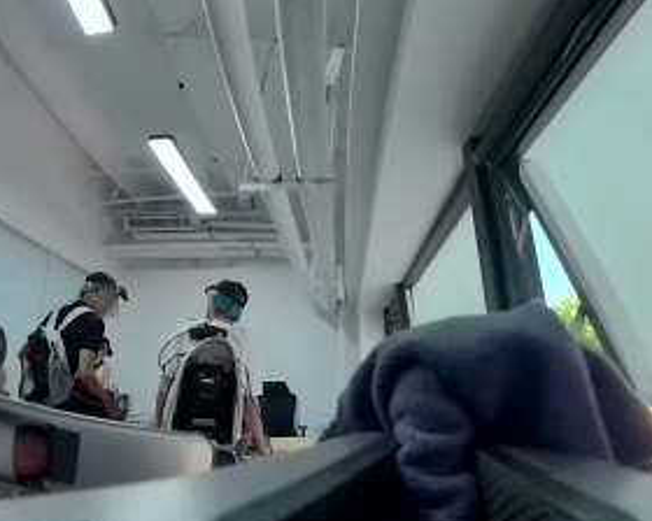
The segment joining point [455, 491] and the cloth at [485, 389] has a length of 3.2 cm.
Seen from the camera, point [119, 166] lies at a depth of 382.3 cm.
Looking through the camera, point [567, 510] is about 4.9 cm away.
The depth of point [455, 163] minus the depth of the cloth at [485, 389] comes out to 103.5 cm.
